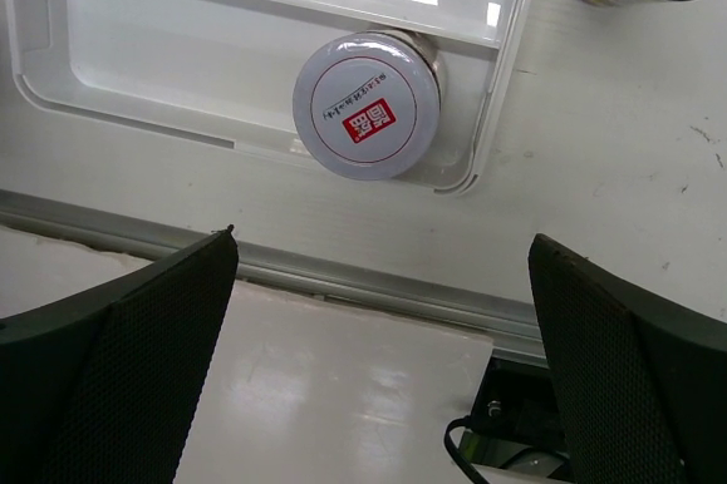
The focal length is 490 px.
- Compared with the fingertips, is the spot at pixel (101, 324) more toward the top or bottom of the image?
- Bottom.
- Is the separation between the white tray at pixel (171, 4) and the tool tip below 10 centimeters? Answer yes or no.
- No.
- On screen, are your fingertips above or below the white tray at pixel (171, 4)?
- Below.
